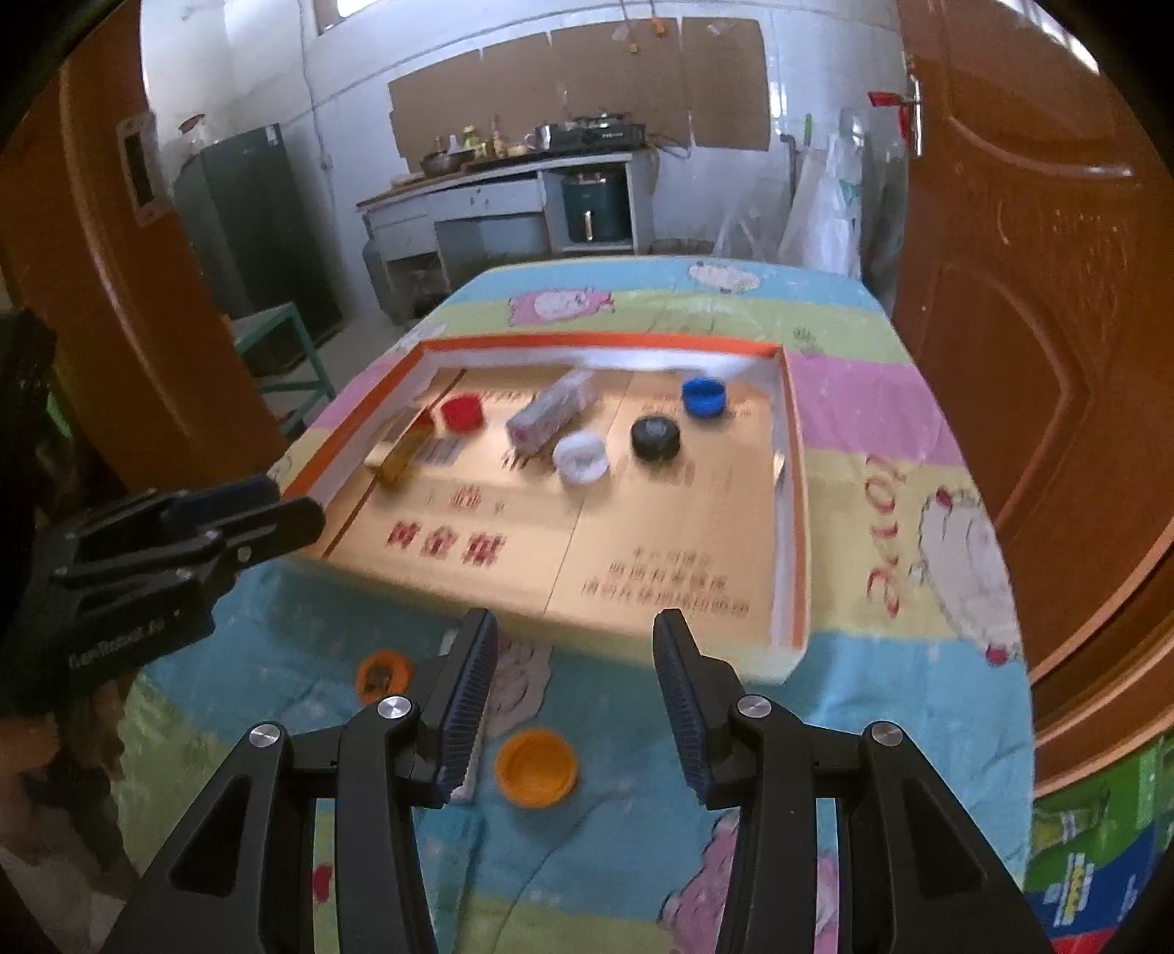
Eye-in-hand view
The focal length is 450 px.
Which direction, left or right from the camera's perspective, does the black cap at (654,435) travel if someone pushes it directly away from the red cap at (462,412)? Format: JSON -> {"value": "right"}
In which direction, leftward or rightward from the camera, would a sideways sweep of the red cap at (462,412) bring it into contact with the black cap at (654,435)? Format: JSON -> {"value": "rightward"}
